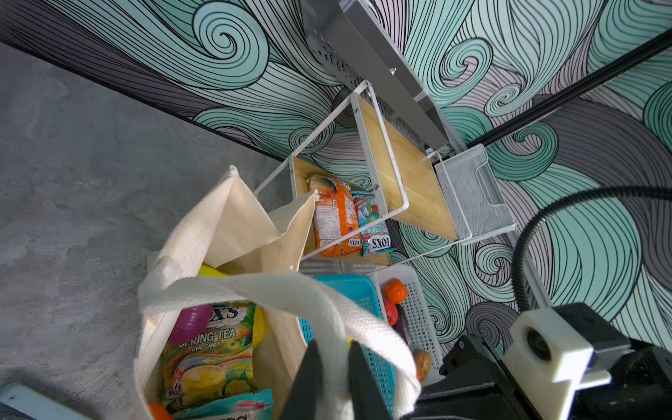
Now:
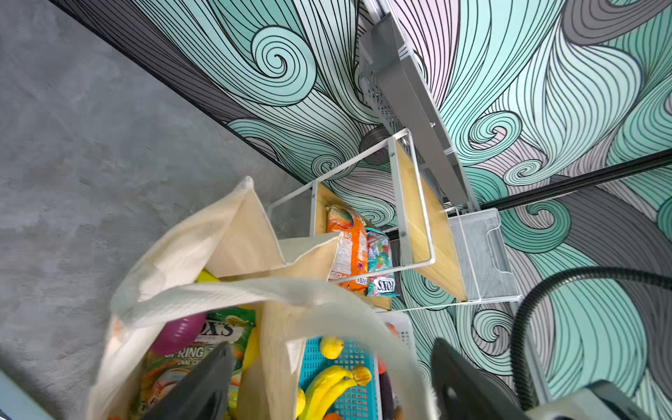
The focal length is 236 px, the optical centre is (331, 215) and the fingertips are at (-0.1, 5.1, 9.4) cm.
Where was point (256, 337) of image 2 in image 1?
[261, 313]
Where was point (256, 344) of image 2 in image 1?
[262, 319]
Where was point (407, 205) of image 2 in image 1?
[376, 158]
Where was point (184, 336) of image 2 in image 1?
[195, 323]
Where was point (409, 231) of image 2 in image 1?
[381, 182]
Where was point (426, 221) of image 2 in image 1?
[395, 168]
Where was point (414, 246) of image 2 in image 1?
[388, 196]
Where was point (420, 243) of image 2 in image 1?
[394, 191]
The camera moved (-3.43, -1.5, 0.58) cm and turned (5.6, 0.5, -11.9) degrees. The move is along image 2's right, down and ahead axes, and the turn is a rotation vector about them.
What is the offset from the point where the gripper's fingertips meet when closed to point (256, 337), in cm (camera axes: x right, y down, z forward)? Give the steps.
Match in image 1: (261, 313)
Lens distortion: small, but non-square pixels can throw off triangulation
Depth by eye ≈ 31.8 cm
Right of the camera ≈ -10.1 cm
Down from the camera ≈ 15.4 cm
From the fingertips = (right, down, depth) - fingertips = (-10.1, 15.4, 31.8) - (-0.1, 5.1, 9.4) = (-10.0, 10.3, 22.4) cm
Between the fingers? no
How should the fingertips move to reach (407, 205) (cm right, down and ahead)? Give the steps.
Match in image 1: (376, 158)
Lens distortion: small
Without the rotation = (376, 158) rotated by (-5.6, -0.5, 11.9) degrees = (381, 192)
Parallax in x = 381 - 407 = -26 px
Pixels from centre = 381 - 331 = 50 px
Depth = (focal length · move right - pixels from centre · move ahead) / parallax = (236 · (-3.43) - 50 · 0.58) / (-26) = (-809.48 - 29) / (-26) = -838.48 / (-26) = 32.2 cm
Right of the camera ≈ 10.4 cm
Down from the camera ≈ -1.2 cm
From the fingertips = (right, down, depth) - fingertips = (10.4, -1.2, 32.2) - (-0.1, 5.1, 9.4) = (10.5, -6.3, 22.8) cm
Between the fingers? no
